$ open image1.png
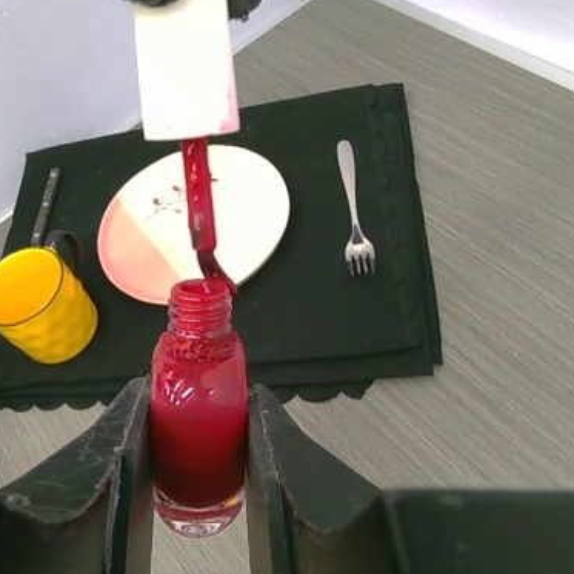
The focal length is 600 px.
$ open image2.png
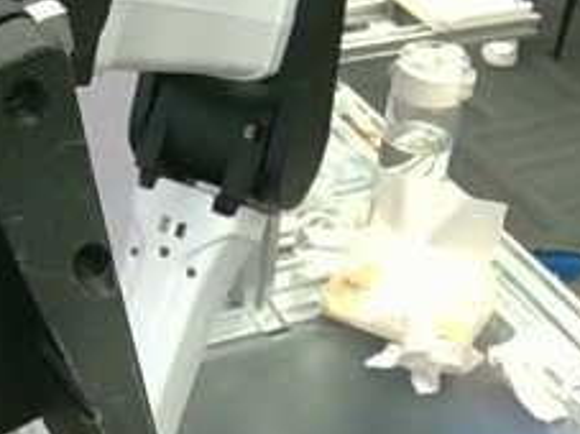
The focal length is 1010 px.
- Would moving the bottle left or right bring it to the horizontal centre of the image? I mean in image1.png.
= right
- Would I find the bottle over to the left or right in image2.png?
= right
